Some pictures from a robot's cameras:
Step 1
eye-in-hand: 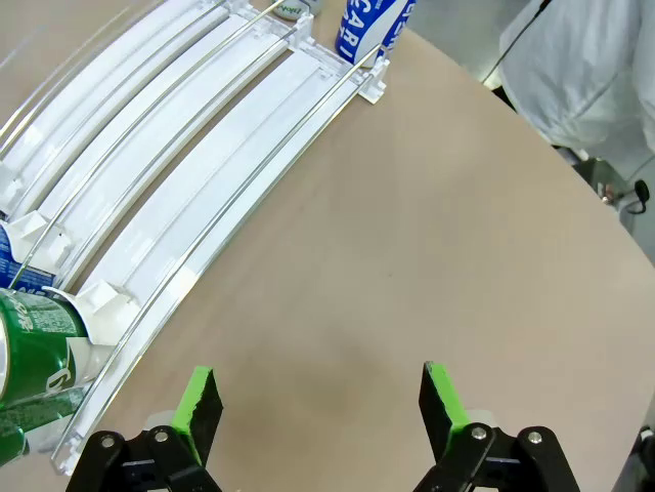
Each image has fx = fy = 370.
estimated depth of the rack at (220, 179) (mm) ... 255
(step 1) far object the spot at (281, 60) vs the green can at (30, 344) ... spot at (281, 60)
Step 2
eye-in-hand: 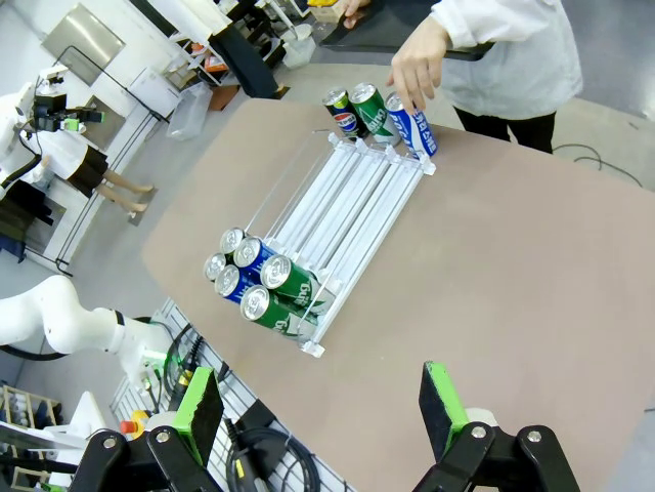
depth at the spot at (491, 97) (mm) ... 706
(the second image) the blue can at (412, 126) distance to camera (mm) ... 571
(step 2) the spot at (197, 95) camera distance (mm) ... 3191
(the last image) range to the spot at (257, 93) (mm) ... 2535
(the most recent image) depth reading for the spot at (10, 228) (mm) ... 3172
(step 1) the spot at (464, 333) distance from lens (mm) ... 270
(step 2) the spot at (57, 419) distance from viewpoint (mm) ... 2636
